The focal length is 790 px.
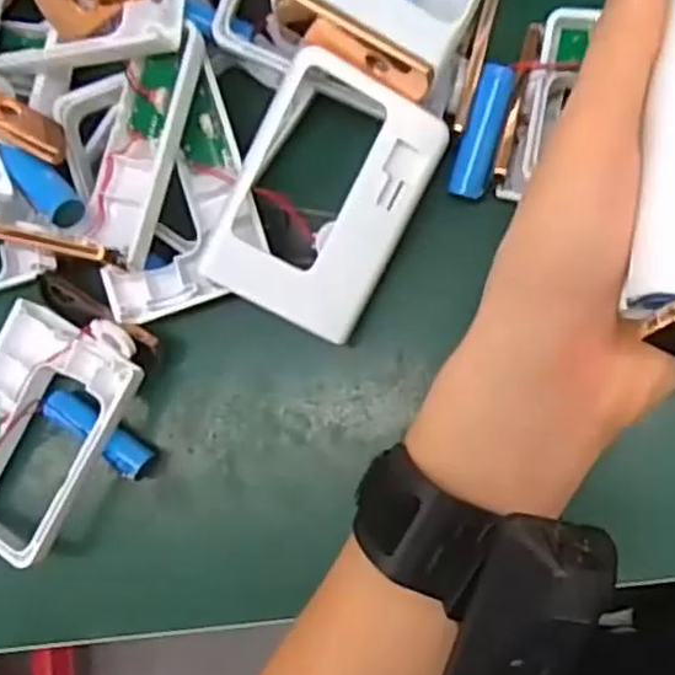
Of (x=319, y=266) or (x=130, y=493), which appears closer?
(x=319, y=266)

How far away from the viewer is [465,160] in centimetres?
31.7

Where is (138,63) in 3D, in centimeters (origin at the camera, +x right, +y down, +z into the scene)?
(-7.5, -10.2, 31.8)

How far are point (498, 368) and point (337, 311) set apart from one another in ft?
0.304

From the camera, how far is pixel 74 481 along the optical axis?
320mm

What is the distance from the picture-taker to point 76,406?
33.9 centimetres

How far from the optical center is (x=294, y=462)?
33.2 centimetres

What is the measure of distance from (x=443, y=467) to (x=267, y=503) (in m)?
0.115

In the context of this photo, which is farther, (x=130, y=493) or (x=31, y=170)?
(x=130, y=493)

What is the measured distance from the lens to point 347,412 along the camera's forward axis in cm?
33.1

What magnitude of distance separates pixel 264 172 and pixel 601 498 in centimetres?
23.2

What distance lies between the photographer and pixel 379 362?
1.089ft

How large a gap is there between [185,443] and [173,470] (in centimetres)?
1.4

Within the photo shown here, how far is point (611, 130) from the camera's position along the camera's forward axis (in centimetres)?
22.0

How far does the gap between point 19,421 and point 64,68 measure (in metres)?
0.148

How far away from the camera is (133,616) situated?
339 mm

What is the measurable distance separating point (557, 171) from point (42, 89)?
0.214 m

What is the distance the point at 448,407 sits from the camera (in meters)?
0.243

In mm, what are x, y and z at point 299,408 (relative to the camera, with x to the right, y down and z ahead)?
(-16, 32, 334)

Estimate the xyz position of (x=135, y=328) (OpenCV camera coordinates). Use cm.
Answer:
(-8.2, -0.2, 33.1)
